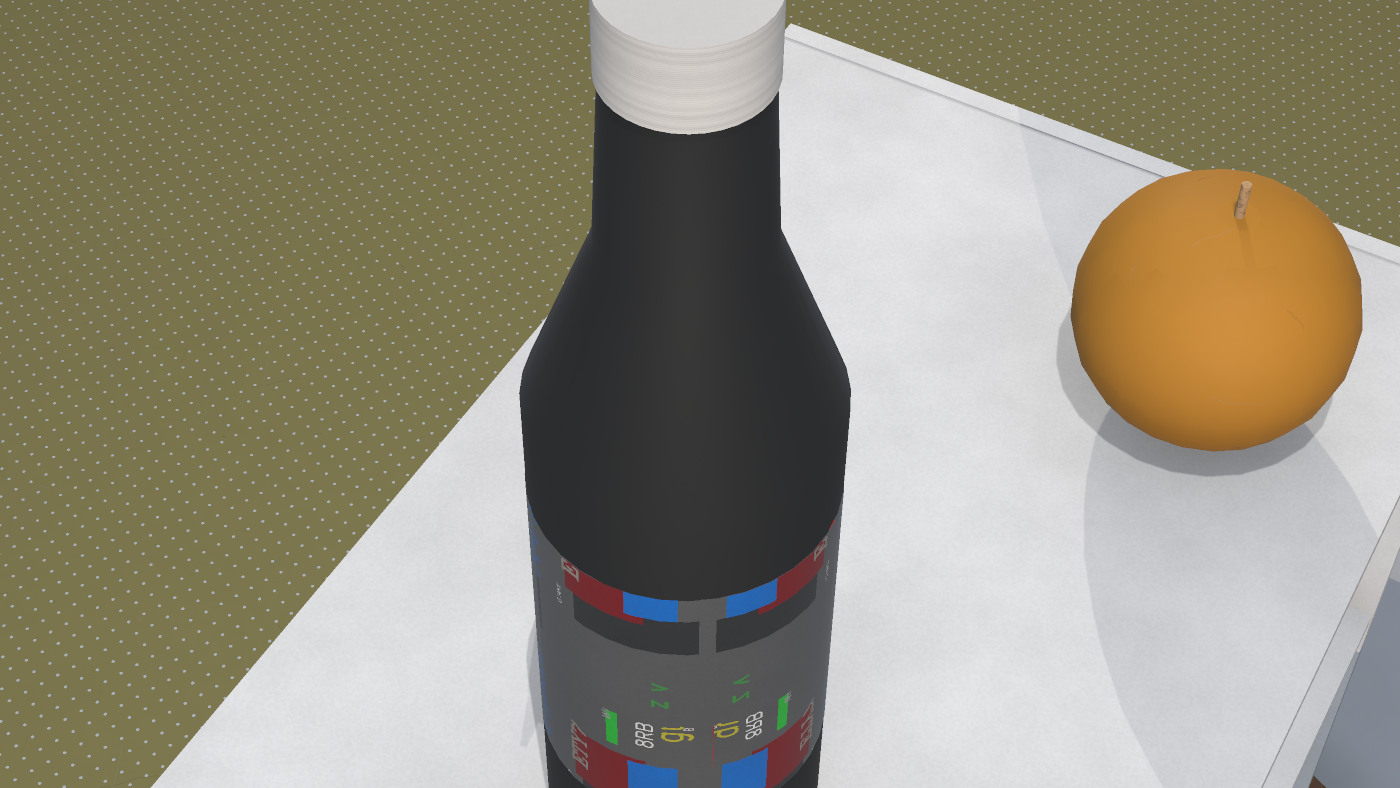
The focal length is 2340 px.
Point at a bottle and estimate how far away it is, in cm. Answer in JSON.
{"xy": [685, 428], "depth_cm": 39.4}
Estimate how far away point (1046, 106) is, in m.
2.54
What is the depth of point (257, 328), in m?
2.31
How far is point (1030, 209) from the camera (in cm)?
65.2
